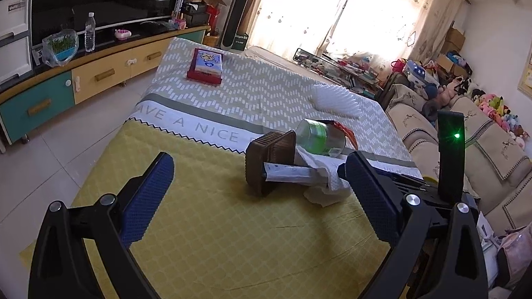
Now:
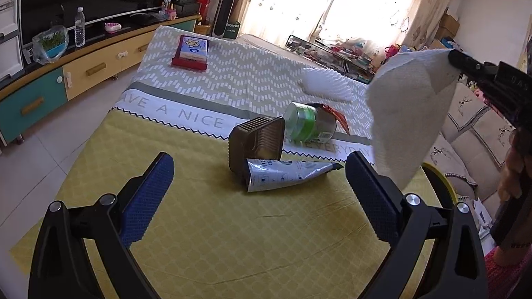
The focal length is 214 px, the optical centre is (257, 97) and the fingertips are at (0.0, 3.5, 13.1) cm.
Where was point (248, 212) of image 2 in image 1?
[263, 223]
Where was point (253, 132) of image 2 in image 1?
[268, 146]
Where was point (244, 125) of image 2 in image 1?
[259, 139]
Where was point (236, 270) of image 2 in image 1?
[251, 277]
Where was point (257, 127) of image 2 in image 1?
[271, 141]
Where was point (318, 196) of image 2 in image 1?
[328, 208]
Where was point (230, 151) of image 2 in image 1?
[247, 165]
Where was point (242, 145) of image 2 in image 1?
[259, 160]
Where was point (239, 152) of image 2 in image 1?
[256, 166]
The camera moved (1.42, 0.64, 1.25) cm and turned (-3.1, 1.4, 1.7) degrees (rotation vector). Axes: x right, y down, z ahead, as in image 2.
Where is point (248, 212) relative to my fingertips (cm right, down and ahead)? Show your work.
Same point in image 1: (263, 223)
Lens distortion: too large to triangulate
Depth by eye ≈ 19.5 cm
Right of the camera ≈ -0.9 cm
Down from the camera ≈ 11.8 cm
From the fingertips = (right, down, depth) − fingertips = (-0.9, 11.8, 19.5) − (0.0, 3.5, 13.1) = (-0.9, 8.3, 6.4) cm
Is that point where the fingertips would close? no
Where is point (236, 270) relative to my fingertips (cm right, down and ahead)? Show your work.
Same point in image 1: (251, 277)
Lens distortion: too large to triangulate
Depth by eye ≈ 13.9 cm
Right of the camera ≈ -1.8 cm
Down from the camera ≈ 15.0 cm
From the fingertips = (right, down, depth) − fingertips = (-1.8, 15.0, 13.9) − (0.0, 3.5, 13.1) = (-1.8, 11.5, 0.8) cm
Is that point where the fingertips would close? no
